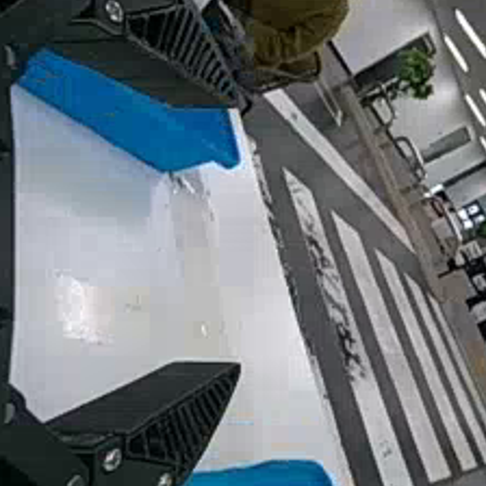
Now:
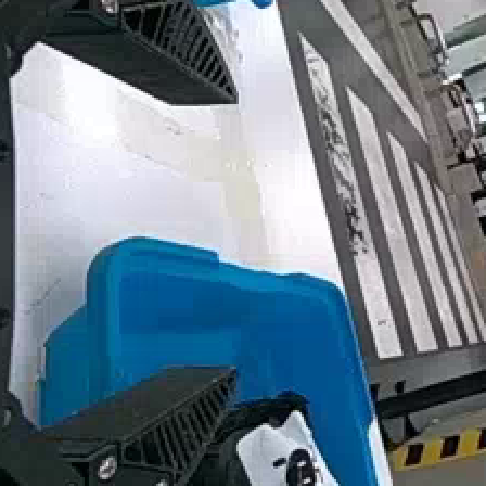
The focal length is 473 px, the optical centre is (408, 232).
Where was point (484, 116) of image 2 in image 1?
[469, 222]
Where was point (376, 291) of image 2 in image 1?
[377, 417]
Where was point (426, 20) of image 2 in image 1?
[402, 142]
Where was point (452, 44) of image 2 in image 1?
[429, 159]
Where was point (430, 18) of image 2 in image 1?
[406, 139]
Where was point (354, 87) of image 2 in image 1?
[339, 211]
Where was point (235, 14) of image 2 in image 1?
[205, 175]
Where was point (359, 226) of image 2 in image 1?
[353, 349]
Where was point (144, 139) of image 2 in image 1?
[95, 324]
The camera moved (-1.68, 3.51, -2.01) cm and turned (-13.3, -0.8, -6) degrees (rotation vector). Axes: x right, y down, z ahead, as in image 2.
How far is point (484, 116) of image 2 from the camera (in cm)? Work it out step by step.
Same point in image 1: (469, 222)
Lens distortion: small
Without the rotation = (469, 222) rotated by (13.3, 0.8, 6) degrees = (484, 117)
Shift in y = 117 - 116 = 1 px, too small to triangulate
Estimated depth: about 786.9 cm
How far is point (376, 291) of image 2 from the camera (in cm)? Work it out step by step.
Same point in image 1: (377, 417)
Lens distortion: small
Without the rotation = (377, 417) rotated by (13.3, 0.8, 6) degrees = (373, 295)
Shift in y = 295 - 291 = 4 px, too small to triangulate
Estimated depth: about 290.1 cm
